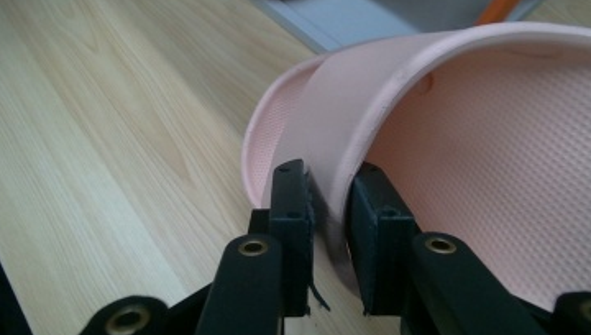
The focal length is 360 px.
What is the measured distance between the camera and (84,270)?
0.708ft

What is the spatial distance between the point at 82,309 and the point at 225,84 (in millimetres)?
169

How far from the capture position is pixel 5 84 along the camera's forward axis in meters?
0.276

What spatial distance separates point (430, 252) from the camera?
66 millimetres

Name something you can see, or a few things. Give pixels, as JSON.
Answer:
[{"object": "pink slipper", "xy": [504, 169]}]

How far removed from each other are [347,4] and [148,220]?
0.212 m

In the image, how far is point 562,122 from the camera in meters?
0.123

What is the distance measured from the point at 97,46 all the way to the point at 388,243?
0.979 ft

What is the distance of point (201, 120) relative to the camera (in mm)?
250

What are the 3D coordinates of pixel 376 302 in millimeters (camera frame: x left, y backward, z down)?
(-17, -77, 29)

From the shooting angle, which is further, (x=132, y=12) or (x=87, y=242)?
(x=132, y=12)

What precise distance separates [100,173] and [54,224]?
42mm

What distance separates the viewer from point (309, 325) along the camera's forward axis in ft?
0.641

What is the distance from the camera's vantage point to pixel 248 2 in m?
0.290

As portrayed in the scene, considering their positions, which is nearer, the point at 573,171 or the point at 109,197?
the point at 573,171

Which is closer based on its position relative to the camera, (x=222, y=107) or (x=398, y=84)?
(x=398, y=84)

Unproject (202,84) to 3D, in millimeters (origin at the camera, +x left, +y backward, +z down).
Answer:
(68, -262, -61)

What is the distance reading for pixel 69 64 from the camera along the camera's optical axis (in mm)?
279
